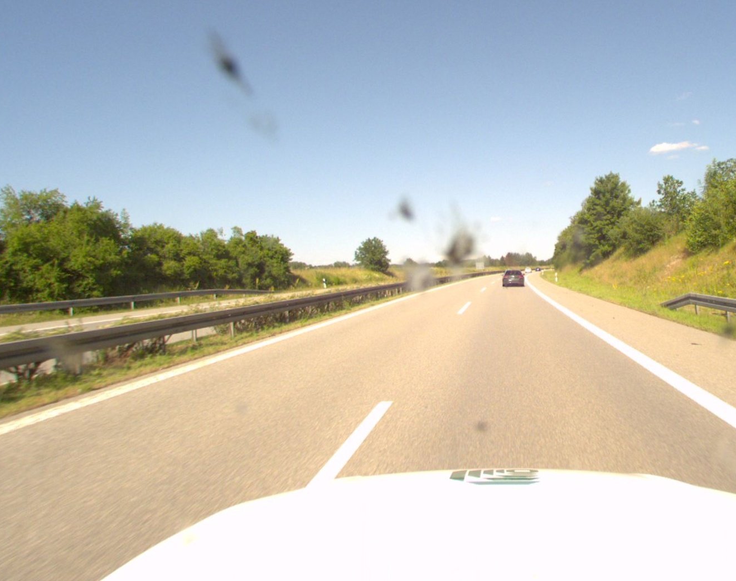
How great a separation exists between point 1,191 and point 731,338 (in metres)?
39.0

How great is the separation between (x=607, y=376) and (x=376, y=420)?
347 cm

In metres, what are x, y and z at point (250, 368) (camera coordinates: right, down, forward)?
(-1.73, 1.20, 9.24)

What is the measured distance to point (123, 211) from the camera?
1608 inches

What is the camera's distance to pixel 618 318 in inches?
565

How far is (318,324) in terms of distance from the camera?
16.0 meters

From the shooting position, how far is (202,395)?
747 centimetres

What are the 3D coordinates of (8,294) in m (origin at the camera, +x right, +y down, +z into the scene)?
(-16.31, 0.09, 30.03)

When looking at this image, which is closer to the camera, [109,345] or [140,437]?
[140,437]

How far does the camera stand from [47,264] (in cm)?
3168

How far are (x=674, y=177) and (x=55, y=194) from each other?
148 feet

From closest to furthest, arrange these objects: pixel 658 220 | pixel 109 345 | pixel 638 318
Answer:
pixel 109 345 < pixel 638 318 < pixel 658 220

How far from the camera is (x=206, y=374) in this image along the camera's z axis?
901 cm

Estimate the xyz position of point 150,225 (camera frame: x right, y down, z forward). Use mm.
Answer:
(-15624, -4928, 45361)

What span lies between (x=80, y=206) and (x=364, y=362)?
3044 centimetres

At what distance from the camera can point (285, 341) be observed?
12.5 m

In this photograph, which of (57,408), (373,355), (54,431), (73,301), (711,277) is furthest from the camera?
(73,301)

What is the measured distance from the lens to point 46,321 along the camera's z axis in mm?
25800

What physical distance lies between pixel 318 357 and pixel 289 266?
53204 mm

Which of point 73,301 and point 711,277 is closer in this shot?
point 711,277

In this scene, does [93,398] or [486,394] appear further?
[93,398]

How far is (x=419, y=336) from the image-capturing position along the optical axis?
12.2 m

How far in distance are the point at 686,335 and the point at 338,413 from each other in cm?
839
